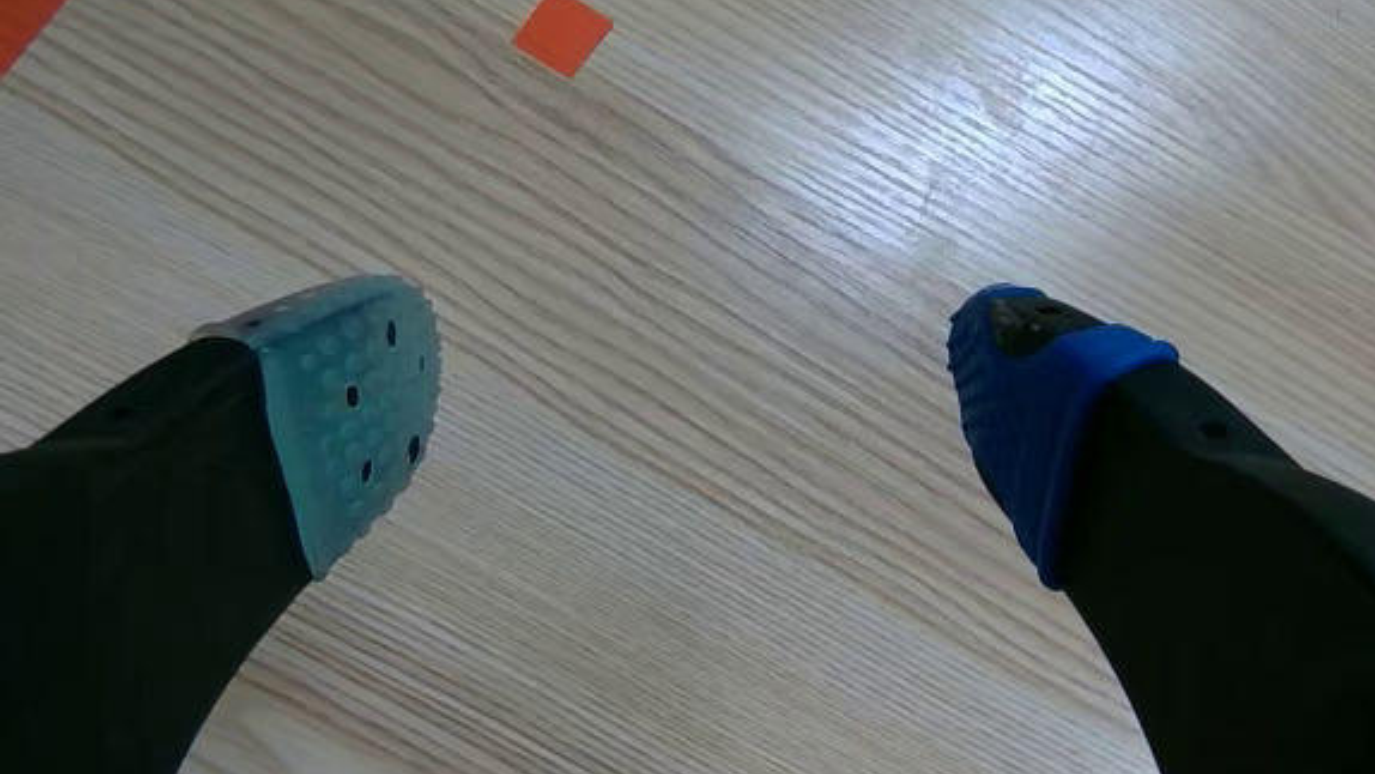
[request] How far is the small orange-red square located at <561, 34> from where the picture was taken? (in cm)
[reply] 25.4 centimetres
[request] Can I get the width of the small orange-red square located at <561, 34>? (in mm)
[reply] 19 millimetres
